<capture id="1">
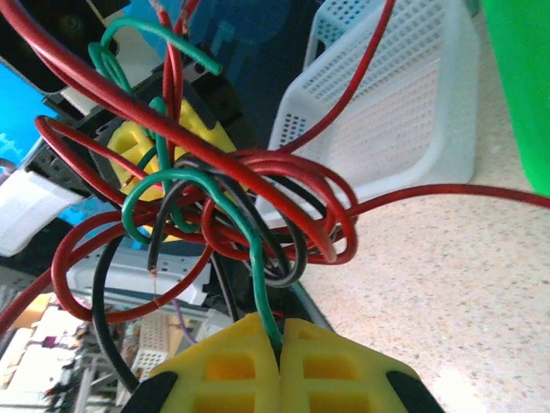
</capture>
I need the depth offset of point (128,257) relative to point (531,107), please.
26 centimetres.
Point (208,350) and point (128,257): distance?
45 centimetres.
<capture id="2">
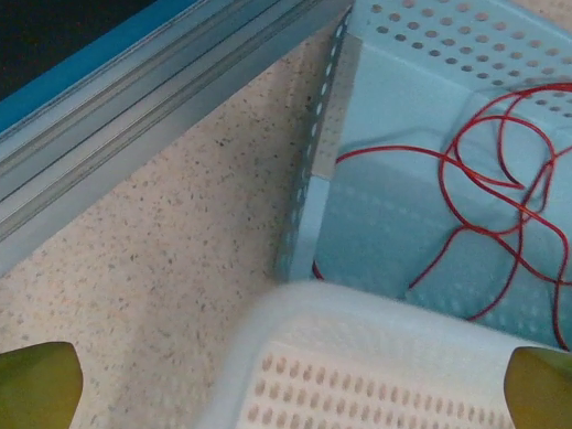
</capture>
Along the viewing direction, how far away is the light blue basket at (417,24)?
29 centimetres.
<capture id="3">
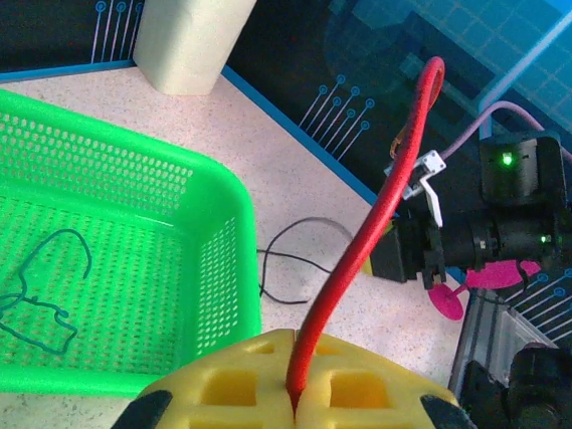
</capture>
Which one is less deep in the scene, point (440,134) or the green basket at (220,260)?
The green basket at (220,260).
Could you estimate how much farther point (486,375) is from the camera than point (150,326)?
19 centimetres.
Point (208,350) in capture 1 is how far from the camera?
7 centimetres.
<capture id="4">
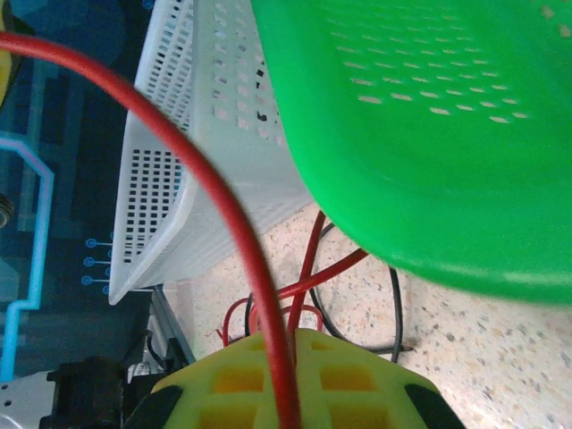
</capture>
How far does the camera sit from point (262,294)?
6 centimetres.
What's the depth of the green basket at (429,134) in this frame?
9 centimetres.
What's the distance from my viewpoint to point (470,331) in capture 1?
30 centimetres.
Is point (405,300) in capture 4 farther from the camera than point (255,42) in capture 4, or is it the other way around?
Point (255,42) in capture 4.
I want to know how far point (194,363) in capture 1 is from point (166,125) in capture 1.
5 centimetres.
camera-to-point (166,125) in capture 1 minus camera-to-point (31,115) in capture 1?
-58 centimetres.
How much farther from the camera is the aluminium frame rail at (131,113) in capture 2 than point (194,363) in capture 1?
20 centimetres.
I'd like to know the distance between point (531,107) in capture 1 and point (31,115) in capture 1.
78 centimetres.
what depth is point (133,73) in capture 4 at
63 centimetres.
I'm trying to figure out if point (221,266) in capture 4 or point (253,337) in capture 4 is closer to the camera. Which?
Point (253,337) in capture 4.
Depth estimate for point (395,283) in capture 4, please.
18 centimetres.
